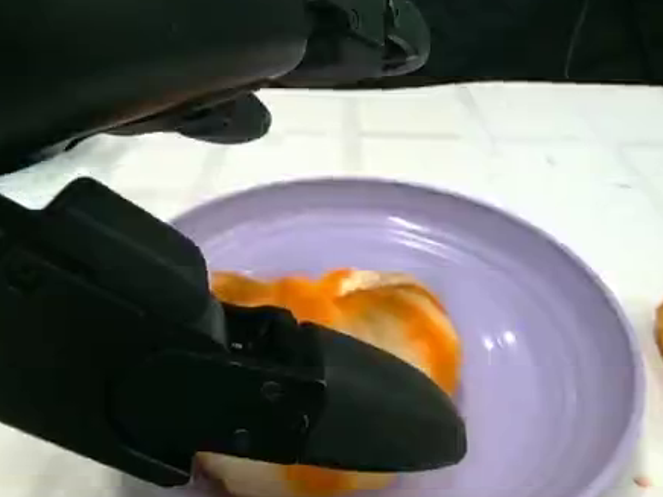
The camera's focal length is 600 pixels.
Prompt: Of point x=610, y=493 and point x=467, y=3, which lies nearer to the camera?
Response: point x=610, y=493

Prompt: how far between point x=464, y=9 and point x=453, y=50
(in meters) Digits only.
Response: 0.044

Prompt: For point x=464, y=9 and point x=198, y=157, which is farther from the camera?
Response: point x=464, y=9

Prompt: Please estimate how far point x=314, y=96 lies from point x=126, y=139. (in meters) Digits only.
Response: 0.148

